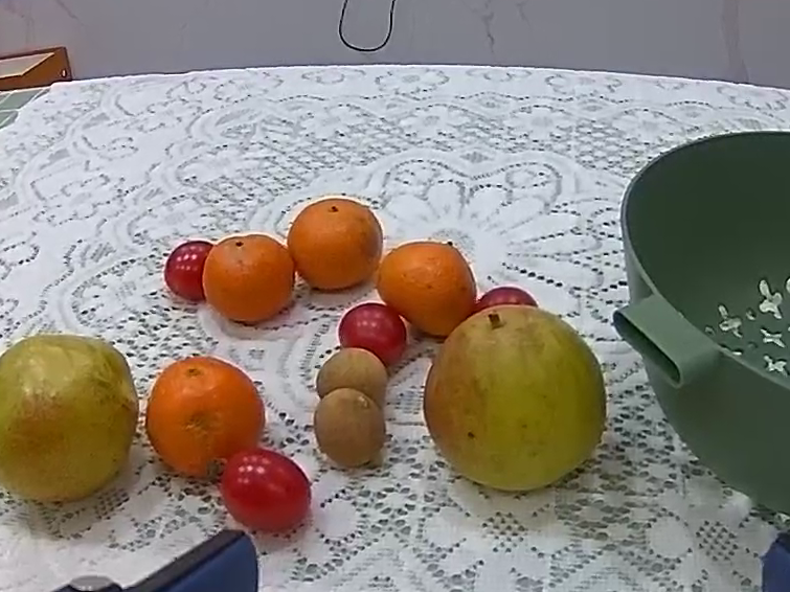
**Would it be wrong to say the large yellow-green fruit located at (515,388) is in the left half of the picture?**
yes

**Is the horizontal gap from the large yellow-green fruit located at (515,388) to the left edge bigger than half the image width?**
yes

